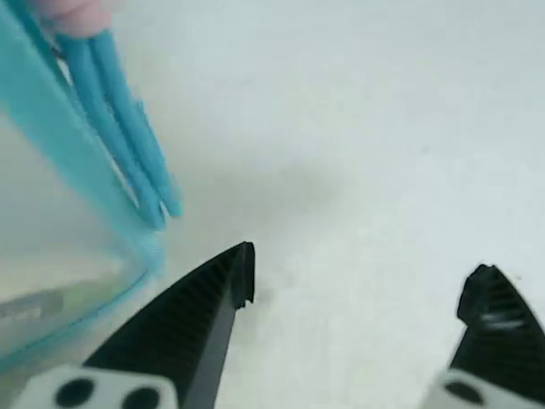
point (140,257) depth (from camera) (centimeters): 18.6
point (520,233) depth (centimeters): 21.4
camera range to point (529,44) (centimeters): 25.4
